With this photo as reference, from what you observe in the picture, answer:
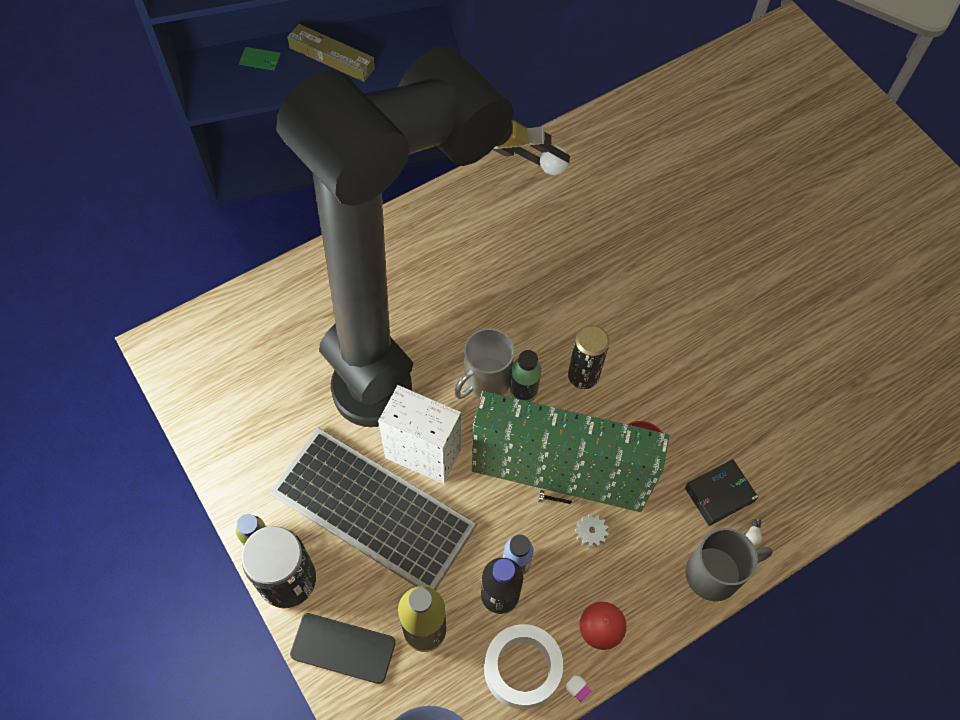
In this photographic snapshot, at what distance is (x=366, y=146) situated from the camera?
1.052 metres

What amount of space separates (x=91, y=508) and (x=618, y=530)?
49.63 inches

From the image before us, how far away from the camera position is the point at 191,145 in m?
2.375

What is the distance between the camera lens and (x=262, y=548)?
1415 mm

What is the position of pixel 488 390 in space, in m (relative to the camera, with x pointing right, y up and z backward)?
(0.014, -0.049, -1.640)

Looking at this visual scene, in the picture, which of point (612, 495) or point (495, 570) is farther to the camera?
point (612, 495)

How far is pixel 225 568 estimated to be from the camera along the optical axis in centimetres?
219.4

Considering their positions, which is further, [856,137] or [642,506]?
[856,137]

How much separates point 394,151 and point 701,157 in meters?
0.963

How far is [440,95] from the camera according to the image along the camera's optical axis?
1188 mm

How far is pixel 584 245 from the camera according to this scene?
1811 millimetres

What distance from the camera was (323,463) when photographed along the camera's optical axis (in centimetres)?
160.9

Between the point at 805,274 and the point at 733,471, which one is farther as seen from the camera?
the point at 805,274

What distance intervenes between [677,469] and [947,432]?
453 millimetres

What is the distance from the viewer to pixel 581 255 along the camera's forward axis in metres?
1.802

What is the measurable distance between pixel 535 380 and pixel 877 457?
1.866 feet

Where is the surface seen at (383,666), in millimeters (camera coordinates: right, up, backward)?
(-140, -445, -1480)
